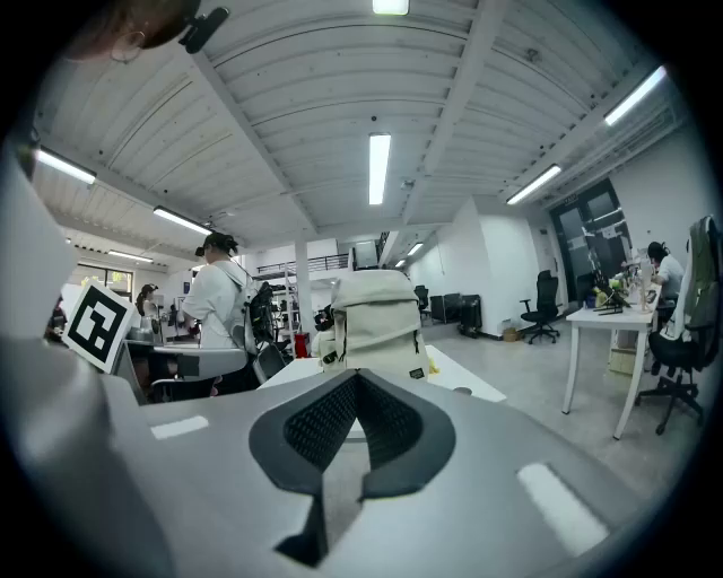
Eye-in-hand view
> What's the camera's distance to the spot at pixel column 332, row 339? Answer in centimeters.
Approx. 55.1 cm.
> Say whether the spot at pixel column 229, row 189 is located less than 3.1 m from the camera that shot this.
Yes.
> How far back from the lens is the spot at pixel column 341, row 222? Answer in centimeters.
Approx. 364.8 cm.
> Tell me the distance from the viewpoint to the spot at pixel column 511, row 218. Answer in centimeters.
Approx. 266.3 cm.
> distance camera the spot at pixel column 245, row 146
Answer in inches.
Approx. 48.5 in.
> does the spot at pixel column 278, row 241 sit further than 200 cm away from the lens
Yes.
